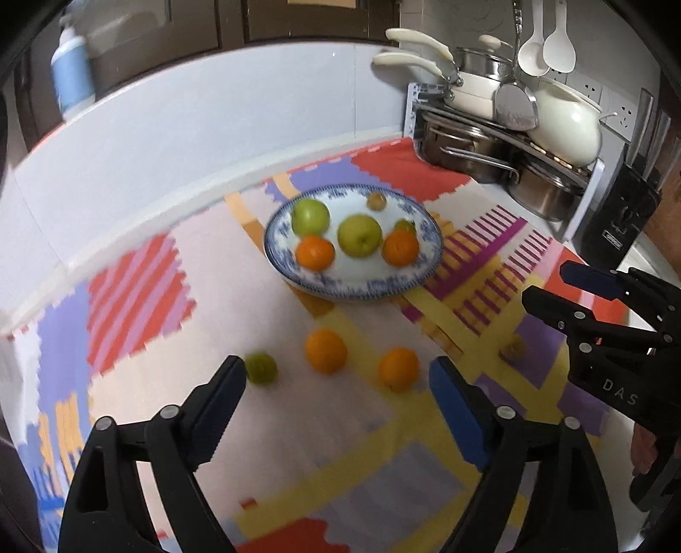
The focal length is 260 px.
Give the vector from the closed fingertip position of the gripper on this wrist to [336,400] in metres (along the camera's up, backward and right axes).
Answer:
(-0.055, -0.066, -0.001)

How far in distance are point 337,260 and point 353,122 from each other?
1.064 feet

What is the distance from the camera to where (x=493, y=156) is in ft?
1.27

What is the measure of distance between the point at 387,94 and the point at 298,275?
0.44 m

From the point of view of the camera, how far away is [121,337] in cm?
22.9

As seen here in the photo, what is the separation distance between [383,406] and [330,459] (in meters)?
0.06

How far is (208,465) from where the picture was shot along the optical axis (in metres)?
0.16

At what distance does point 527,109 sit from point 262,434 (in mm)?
536

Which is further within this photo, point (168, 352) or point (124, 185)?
point (124, 185)

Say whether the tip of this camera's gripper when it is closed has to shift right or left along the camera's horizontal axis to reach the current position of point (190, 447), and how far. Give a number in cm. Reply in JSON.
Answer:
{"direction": "left", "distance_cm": 4.4}

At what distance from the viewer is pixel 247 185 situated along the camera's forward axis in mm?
385

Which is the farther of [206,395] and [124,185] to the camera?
[124,185]

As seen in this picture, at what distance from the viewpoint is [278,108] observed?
0.34 metres

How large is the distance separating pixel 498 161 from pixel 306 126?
0.35m

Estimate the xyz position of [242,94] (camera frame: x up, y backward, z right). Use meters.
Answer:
(0.287, -0.289, -0.140)

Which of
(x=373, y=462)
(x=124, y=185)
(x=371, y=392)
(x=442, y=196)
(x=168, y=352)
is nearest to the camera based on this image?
(x=373, y=462)

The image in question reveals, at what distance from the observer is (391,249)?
0.27m

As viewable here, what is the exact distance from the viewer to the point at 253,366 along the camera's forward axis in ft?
0.63

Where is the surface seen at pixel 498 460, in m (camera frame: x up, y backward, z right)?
(-0.045, -0.048, 0.043)

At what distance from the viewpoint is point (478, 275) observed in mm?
279

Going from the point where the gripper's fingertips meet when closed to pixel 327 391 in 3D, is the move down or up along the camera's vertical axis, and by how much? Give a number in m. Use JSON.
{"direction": "down", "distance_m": 0.049}

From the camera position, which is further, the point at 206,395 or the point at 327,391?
the point at 327,391

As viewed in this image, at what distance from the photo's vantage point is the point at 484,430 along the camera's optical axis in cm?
6.2

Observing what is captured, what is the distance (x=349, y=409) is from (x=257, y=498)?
10.5cm

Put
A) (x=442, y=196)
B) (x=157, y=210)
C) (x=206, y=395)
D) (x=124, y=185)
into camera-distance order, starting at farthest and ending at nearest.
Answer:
(x=442, y=196), (x=157, y=210), (x=124, y=185), (x=206, y=395)

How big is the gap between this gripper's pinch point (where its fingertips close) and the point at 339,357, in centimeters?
7.1

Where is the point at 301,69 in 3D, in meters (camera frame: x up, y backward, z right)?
(0.351, -0.305, -0.056)
